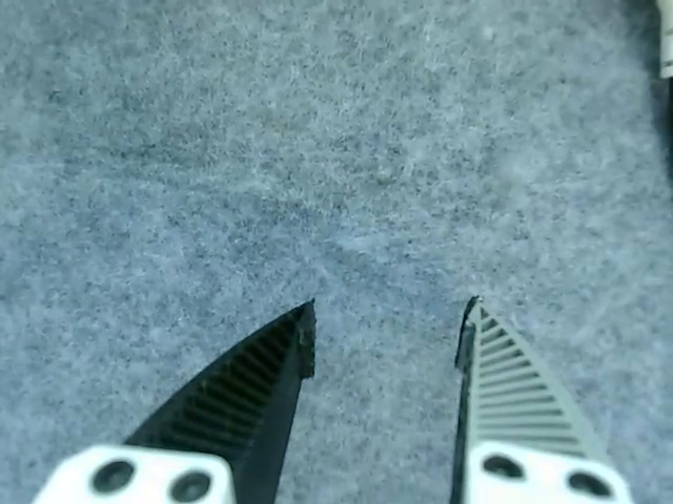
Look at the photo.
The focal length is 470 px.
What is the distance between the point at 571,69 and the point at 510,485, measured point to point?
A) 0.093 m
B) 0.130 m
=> B)
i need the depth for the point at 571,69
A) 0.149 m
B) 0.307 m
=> A)
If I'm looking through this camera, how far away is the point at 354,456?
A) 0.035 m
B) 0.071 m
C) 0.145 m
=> C)
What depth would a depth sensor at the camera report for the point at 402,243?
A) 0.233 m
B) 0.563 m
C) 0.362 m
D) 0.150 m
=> D)
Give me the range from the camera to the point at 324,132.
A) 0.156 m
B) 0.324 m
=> A)
